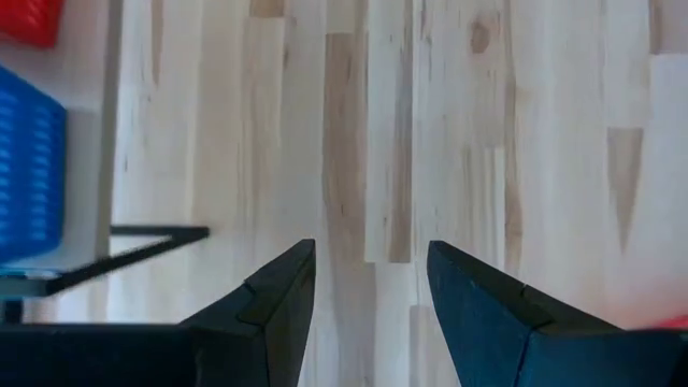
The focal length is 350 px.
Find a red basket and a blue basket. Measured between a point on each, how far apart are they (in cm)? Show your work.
Red basket: at (19, 26), depth ~ 19.4 cm
Blue basket: at (32, 114), depth ~ 18.9 cm
Gap across the image ~ 5.1 cm
Depth gap = 19.4 - 18.9 = 0.5 cm
Straight-line distance = sqrt(gap across the image**2 + depth gap**2) = sqrt(5.1**2 + 0.5**2) = 5.1 cm
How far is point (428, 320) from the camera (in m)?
0.34
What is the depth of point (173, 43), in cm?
37.2
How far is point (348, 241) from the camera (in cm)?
34.6
